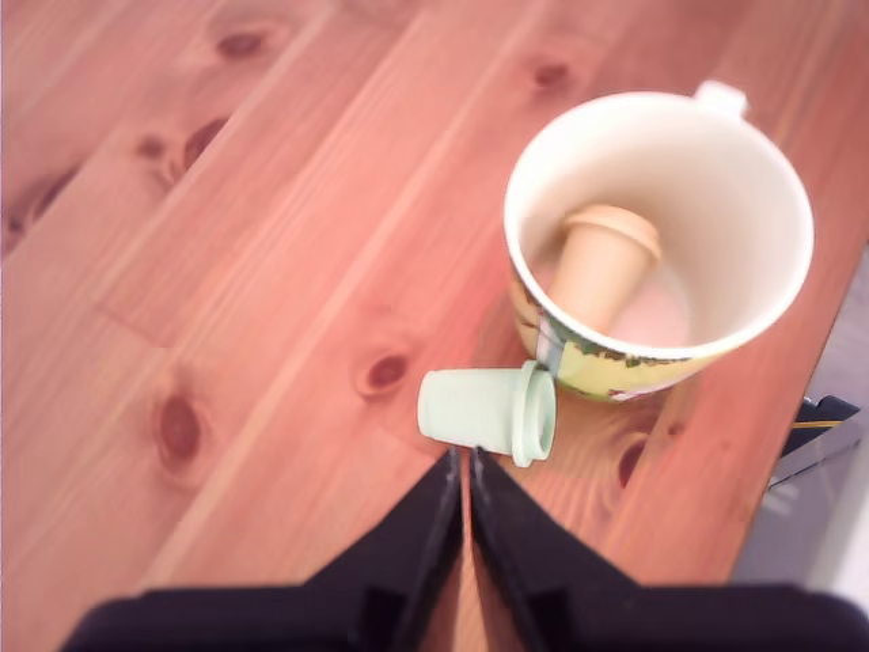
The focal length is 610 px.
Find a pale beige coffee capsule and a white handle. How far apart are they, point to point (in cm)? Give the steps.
Pale beige coffee capsule: at (611, 245), depth ~ 21.2 cm
White handle: at (716, 95), depth ~ 20.1 cm
Difference in the image plane ~ 5.6 cm
Depth difference = 21.2 - 20.1 = 1.1 cm
Distance = sqrt(difference in the image plane**2 + depth difference**2) = sqrt(5.6**2 + 1.1**2) = 5.7 cm
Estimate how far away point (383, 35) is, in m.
0.301
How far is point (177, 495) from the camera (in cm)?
23.5
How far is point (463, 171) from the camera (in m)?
0.272
